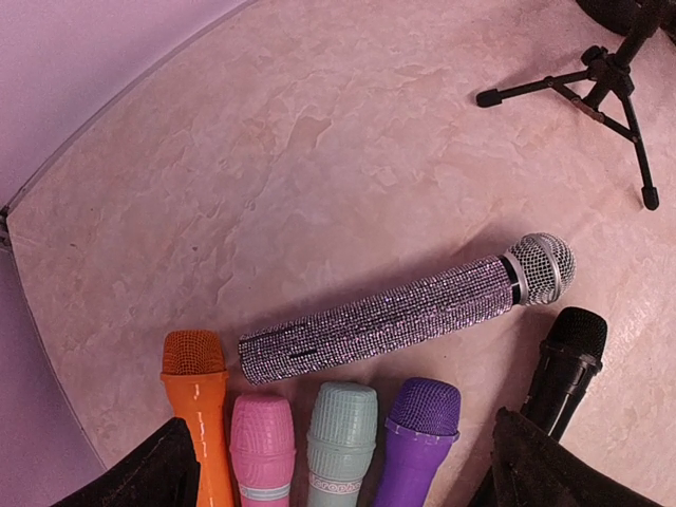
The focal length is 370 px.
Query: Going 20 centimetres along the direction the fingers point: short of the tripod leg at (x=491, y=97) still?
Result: yes
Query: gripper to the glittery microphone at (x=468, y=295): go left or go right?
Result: right
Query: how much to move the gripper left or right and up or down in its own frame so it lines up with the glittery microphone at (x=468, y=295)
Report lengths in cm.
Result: right by 8.0 centimetres; down by 3.4 centimetres
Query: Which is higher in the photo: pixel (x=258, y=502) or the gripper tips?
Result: the gripper tips
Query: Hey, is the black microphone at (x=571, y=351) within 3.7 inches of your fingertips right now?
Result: no
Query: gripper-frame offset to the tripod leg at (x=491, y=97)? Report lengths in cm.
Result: right by 13.4 centimetres; up by 8.3 centimetres; forward by 25.8 centimetres
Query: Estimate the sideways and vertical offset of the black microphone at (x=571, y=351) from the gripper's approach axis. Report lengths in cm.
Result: right by 14.9 centimetres; down by 5.8 centimetres
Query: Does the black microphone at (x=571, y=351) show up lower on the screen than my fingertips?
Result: no
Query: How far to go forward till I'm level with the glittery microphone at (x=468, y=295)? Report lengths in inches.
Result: 4.9 inches
